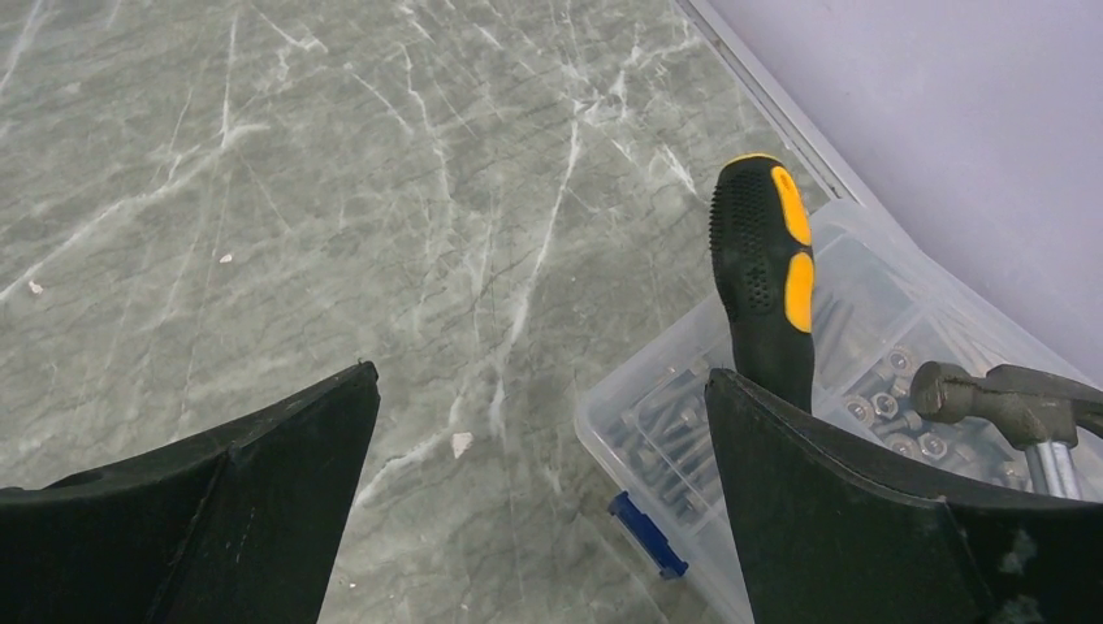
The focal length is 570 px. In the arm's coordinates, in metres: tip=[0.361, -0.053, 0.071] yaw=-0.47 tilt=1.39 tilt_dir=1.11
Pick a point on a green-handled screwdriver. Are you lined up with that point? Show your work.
Green-handled screwdriver: pixel (779, 341)
Spot straight below the gripper: (549, 448)
Offset right in the image ≈ 0.063 m
Offset up in the image ≈ 0.010 m
Image right, in the arm's axes = (cos(yaw), sin(yaw)) = (cos(-0.47), sin(-0.47)) = (0.892, -0.453)
Image up, in the arm's axes = (-sin(yaw), cos(yaw)) = (0.453, 0.892)
Move = offset right × image right + offset up × image up = 0.063 × (0.892, -0.453) + 0.010 × (0.453, 0.892) = (0.061, -0.020) m
New position = tip + move = (0.361, -0.053) + (0.061, -0.020) = (0.422, -0.073) m
Distance to move = √(0.061² + (-0.020)²) = 0.064 m
Lined up (within 0.02 m)? 0.064 ≥ 0.02, so no
